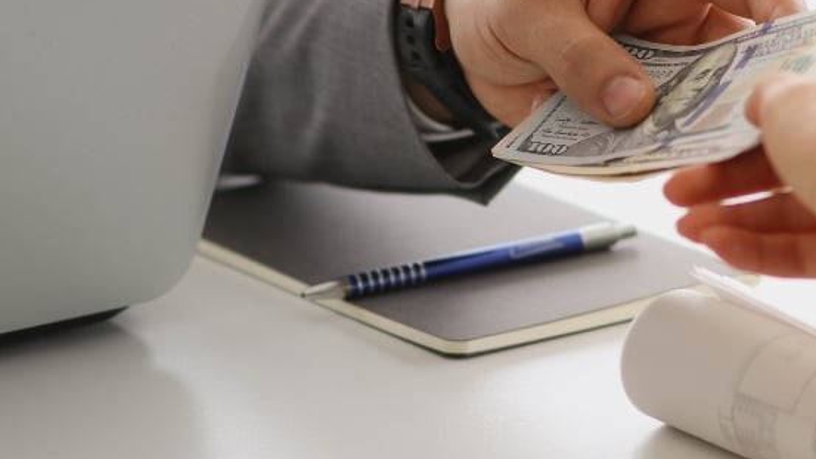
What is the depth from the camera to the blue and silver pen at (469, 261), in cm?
123.7
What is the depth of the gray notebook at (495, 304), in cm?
126.1
